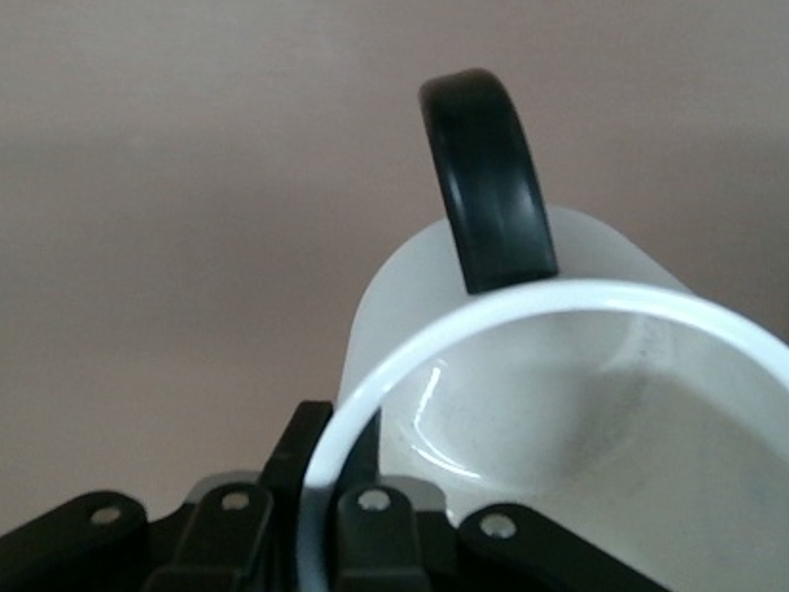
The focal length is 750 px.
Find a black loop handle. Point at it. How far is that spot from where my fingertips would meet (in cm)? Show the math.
Where the fingertips would meet: pixel (331, 470), depth ≈ 16.4 cm
Black loop handle: pixel (475, 135), depth ≈ 11.5 cm
Forward = object depth - fingertip depth = 11.5 - 16.4 = -4.9 cm
Right of the fingertips ≈ 2.5 cm
Down from the fingertips ≈ -7.1 cm
Total distance = √(forward² + right² + down²) = √((-4.9)² + 2.5² + (-7.1)²) = 9.0 cm
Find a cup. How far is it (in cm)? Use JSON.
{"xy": [539, 368], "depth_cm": 19.5}
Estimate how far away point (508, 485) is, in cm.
20.1
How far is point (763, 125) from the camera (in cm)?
40.2
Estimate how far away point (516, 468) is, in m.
0.20
